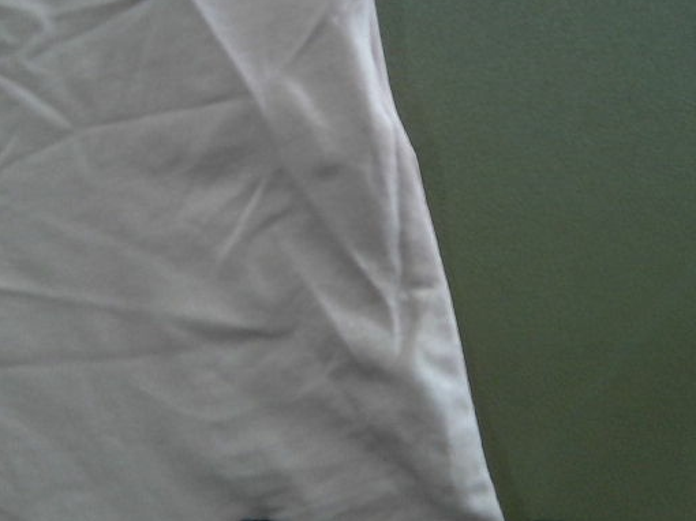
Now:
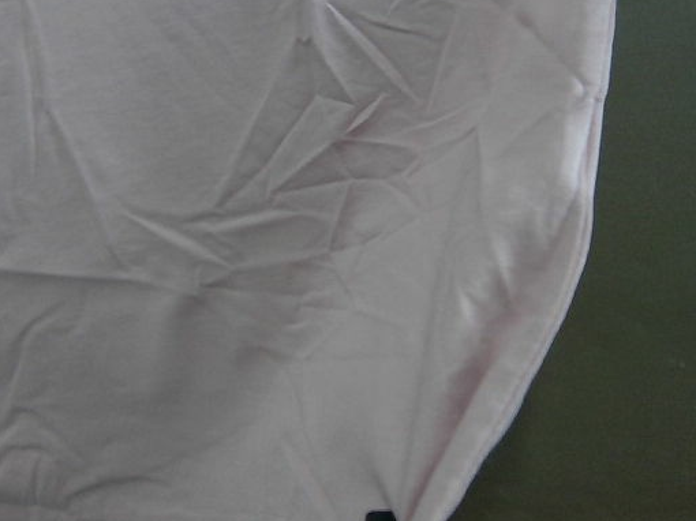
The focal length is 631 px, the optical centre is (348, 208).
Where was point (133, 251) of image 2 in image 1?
out of view
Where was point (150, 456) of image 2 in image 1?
out of view
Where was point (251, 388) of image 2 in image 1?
out of view
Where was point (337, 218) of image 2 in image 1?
out of view
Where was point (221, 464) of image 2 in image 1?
out of view
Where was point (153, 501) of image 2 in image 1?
out of view
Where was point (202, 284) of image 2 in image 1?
out of view
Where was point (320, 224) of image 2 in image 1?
out of view
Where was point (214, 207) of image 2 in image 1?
out of view
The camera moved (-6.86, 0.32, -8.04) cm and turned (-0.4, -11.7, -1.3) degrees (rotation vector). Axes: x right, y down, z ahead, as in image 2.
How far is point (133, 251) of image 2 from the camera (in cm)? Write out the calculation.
Same point in image 1: out of view, so can't triangulate
Estimated depth: about 24.7 cm
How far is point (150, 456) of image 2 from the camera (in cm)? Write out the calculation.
Same point in image 1: out of view, so can't triangulate
Estimated depth: about 23.7 cm
